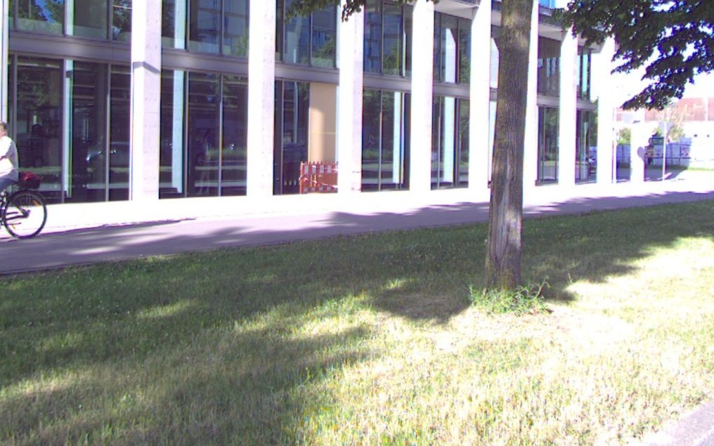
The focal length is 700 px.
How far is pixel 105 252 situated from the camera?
9.03 metres

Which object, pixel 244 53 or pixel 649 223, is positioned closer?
pixel 649 223

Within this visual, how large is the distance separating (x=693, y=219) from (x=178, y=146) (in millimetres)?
13435

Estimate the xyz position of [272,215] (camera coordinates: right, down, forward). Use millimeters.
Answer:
(-1705, -131, 13905)

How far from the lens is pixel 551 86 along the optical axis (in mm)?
34949

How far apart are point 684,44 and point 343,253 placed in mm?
8718

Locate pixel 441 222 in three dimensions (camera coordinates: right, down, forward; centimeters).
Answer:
(162, -3, 1441)

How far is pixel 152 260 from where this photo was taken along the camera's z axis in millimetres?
8740

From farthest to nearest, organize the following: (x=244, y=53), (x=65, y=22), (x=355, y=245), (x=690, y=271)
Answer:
(x=244, y=53)
(x=65, y=22)
(x=355, y=245)
(x=690, y=271)

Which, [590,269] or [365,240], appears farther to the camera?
[365,240]

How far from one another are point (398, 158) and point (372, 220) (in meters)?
15.7

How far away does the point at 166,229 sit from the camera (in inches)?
447

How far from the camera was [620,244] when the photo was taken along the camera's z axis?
11393 millimetres

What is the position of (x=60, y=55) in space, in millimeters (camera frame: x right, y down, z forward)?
(-7164, -3876, 15728)

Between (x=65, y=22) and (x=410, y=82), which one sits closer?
(x=65, y=22)

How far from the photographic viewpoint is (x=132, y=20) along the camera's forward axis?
15379mm

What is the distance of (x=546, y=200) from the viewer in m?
21.3

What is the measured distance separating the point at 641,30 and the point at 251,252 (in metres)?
9.68

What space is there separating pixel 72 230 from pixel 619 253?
26.5 feet

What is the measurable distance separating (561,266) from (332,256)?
9.06ft

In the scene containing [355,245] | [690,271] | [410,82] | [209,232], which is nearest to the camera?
[690,271]

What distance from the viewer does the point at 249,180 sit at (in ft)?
61.6

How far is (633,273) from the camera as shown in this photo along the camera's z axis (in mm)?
8667
